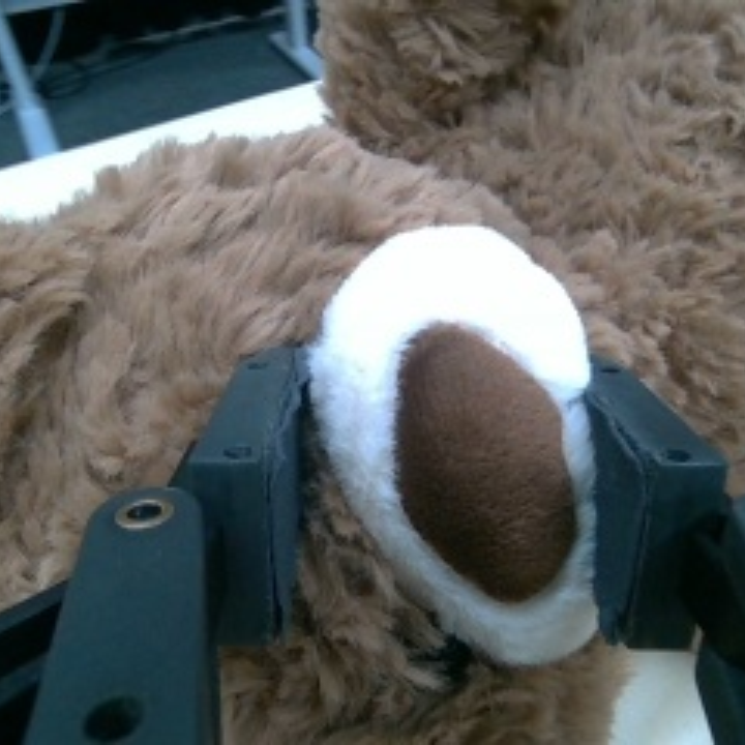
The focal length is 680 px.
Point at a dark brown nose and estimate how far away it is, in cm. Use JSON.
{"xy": [488, 457], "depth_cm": 8.7}
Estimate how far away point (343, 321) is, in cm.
9.7
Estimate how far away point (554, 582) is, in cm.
8.8
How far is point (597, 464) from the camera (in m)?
0.087
